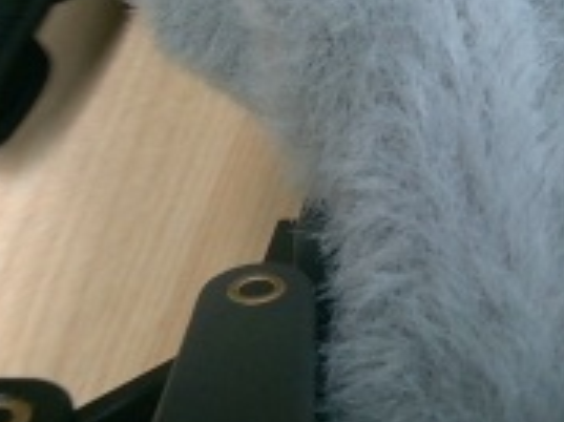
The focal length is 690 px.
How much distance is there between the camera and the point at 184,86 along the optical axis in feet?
0.53

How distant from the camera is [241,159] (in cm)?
16.0

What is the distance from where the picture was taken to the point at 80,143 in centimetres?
15.5

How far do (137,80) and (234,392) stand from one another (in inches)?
4.35

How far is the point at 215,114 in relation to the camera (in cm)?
16.1

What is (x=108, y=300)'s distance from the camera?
15.0 centimetres

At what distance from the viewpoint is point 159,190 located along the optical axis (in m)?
0.16

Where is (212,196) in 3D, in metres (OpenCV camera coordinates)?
(-0.014, -0.003, 0.157)

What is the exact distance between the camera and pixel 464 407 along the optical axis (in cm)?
7.5

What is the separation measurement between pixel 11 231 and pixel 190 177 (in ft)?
0.12

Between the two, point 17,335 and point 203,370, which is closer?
point 203,370

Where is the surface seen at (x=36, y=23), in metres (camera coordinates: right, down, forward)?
(-0.047, -0.037, 0.144)

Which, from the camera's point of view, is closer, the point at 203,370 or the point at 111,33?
the point at 203,370

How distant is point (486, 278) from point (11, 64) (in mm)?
105

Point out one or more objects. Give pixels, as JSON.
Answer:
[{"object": "grey mitten", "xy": [493, 133]}]

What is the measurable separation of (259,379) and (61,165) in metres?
0.10

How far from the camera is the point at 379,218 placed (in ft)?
0.27

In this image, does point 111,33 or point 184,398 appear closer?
point 184,398
